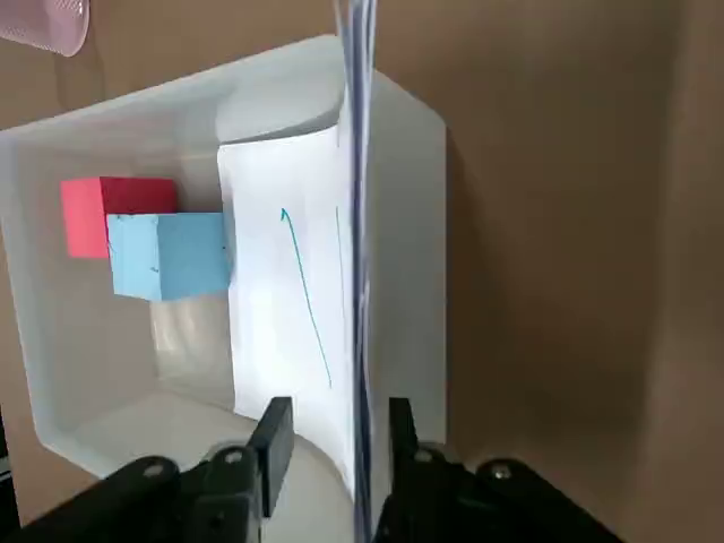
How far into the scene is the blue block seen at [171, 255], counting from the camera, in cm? 30 centimeters
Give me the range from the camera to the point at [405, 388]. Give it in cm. 21 centimeters
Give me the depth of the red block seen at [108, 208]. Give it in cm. 33 centimeters
